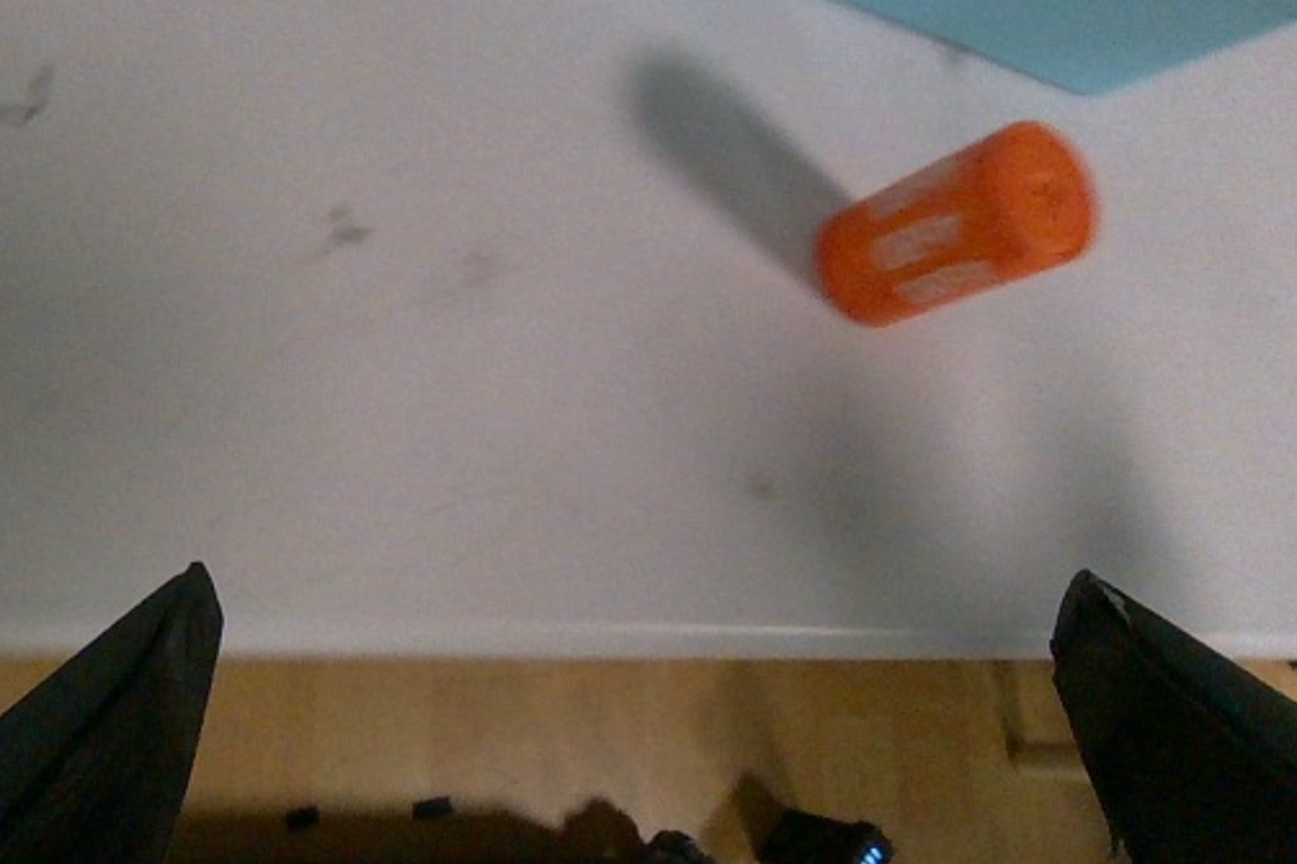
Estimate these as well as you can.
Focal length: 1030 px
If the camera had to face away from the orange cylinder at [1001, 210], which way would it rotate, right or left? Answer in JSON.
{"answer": "left"}
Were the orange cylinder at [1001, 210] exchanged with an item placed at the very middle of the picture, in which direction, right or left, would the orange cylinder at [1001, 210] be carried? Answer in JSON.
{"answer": "left"}
